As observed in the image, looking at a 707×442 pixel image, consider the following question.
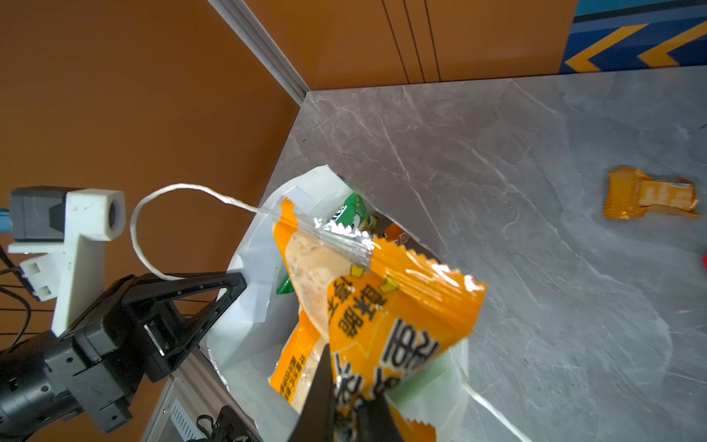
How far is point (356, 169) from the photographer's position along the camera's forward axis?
0.555 metres

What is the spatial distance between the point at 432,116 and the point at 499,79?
0.129 metres

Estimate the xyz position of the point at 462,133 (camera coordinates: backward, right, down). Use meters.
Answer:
(-0.462, 0.219, -0.141)

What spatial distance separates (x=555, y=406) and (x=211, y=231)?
69.5cm

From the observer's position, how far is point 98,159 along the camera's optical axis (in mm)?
446

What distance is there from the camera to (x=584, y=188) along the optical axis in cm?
34.7

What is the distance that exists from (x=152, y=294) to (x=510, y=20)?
0.566 m

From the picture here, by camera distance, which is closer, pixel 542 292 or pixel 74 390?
pixel 74 390

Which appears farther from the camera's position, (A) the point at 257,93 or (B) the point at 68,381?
(A) the point at 257,93

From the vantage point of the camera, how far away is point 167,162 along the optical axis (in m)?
0.528

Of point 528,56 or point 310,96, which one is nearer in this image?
point 528,56

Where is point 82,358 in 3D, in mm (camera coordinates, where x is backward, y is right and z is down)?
(-146, -155, 80)

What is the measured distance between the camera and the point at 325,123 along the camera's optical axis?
0.653 metres

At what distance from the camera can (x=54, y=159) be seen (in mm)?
406

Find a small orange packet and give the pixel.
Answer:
[646, 195]

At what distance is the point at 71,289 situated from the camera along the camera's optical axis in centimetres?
15.4

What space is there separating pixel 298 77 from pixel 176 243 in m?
0.522

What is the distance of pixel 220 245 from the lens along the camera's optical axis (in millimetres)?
651
